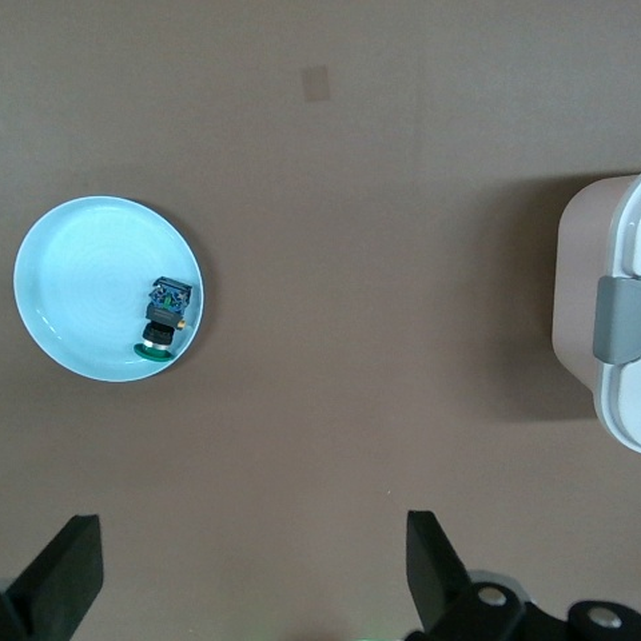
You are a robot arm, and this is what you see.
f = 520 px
Prompt: What's the left-right and up-down distance between where the gripper is pointing and the blue plate located at (x=72, y=281)? Tell me briefly.
Response: Slide 20.8 cm left and 7.6 cm up.

Prompt: Forward gap along the gripper's axis between gripper tips and the blue plate located at (x=72, y=281)? Tell me briefly.
Response: Something like 35.9 cm.

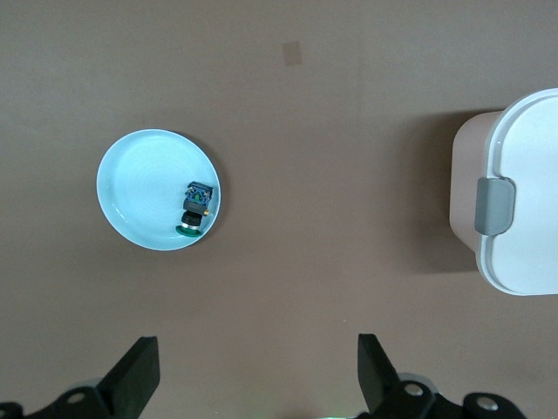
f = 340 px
Prompt: What's the left-right and up-down distance between where the gripper is pointing and the box located at (x=523, y=201)? Tell me briefly.
Response: Slide 27.5 cm right and 5.7 cm up.

Prompt: Forward gap along the gripper's axis between gripper tips and the glossy blue plate located at (x=131, y=197)? Tell me briefly.
Response: Something like 36.2 cm.

